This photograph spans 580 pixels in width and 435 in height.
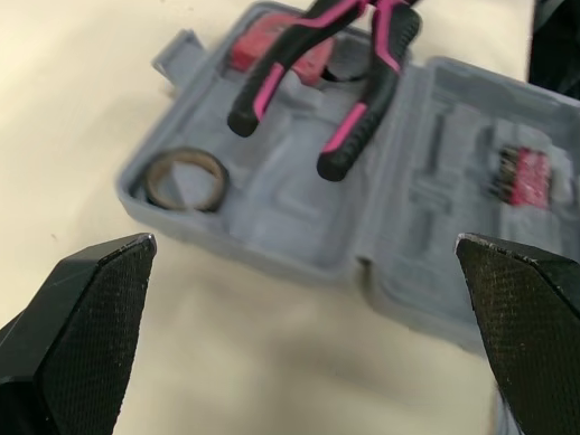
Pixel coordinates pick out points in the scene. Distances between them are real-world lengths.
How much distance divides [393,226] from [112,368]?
0.16 m

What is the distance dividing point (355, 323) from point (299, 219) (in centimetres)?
5.8

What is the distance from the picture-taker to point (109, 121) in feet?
0.82

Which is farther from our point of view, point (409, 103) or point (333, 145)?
point (409, 103)

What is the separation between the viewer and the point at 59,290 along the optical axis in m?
0.07

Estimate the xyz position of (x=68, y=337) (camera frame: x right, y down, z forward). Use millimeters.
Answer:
(-31, 17, 60)

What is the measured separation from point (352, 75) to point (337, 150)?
0.15 metres

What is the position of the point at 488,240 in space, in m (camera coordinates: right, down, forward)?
(0.043, 0.005, 0.096)

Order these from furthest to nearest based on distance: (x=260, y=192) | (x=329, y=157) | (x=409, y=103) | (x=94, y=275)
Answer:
1. (x=409, y=103)
2. (x=260, y=192)
3. (x=329, y=157)
4. (x=94, y=275)

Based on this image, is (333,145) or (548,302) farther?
(333,145)

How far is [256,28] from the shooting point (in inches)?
11.52

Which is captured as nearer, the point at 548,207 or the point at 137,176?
the point at 137,176

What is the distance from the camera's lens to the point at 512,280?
3.28 inches

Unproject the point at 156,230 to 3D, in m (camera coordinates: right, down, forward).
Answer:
(-0.065, 0.006, 0.209)

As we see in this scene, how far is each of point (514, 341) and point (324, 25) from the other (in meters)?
0.16

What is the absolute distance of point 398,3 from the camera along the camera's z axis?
0.663ft

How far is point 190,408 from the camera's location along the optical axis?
169mm

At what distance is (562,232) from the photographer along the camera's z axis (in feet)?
0.81

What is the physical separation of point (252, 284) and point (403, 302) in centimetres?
6.8

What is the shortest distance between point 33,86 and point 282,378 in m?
0.23

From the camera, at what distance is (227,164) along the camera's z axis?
233 millimetres

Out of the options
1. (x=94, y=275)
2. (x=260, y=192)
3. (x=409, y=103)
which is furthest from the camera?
(x=409, y=103)

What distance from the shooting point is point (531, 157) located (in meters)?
0.27
